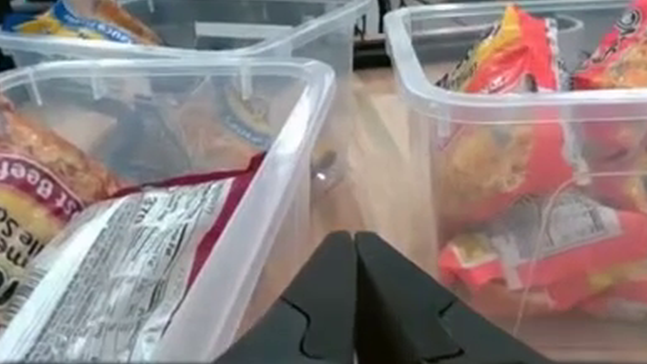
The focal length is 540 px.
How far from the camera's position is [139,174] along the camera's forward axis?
307 mm

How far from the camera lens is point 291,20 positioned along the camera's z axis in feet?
1.472

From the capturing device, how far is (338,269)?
8.6 centimetres

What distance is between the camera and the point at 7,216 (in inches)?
7.99

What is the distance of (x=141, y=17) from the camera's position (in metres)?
0.505

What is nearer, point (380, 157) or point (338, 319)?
point (338, 319)

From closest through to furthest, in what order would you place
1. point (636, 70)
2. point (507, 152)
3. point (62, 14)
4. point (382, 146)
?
point (507, 152), point (636, 70), point (62, 14), point (382, 146)

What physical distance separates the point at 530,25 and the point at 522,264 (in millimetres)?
120

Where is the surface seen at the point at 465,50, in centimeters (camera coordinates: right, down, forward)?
(9.6, -9.0, 37.2)

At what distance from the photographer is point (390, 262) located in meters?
0.090

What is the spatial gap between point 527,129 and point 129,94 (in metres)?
0.202

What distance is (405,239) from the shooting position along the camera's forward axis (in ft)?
1.289

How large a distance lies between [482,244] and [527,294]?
4.2cm

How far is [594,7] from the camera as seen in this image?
1.169 ft

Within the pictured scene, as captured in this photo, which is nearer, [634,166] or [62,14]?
[634,166]

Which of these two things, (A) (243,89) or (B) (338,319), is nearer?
(B) (338,319)

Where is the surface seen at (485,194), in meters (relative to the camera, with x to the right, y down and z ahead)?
(0.074, 0.005, 0.253)

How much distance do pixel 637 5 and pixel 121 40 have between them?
372 millimetres

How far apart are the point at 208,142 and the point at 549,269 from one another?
18.9cm

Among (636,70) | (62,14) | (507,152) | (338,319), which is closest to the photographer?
(338,319)

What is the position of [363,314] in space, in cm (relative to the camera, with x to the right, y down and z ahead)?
(0.6, 2.1, 8.7)

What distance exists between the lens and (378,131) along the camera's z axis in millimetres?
569

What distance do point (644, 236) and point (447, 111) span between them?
123 millimetres
